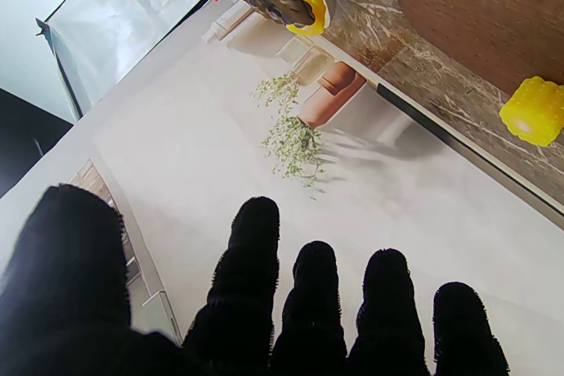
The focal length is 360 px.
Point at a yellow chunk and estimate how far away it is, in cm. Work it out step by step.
Location: (538, 111)
Endpoints: (516, 91), (562, 128)
Size in the image = √((562 − 516)² + (128 − 91)²) = 59 px
True size ≈ 4.2 cm
Distance from the camera = focal length × true size / size in the image = 360 × 4.2 / 59 = 25.6 cm
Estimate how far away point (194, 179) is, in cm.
91.5
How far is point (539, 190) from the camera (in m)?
0.48
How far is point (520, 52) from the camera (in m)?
0.27
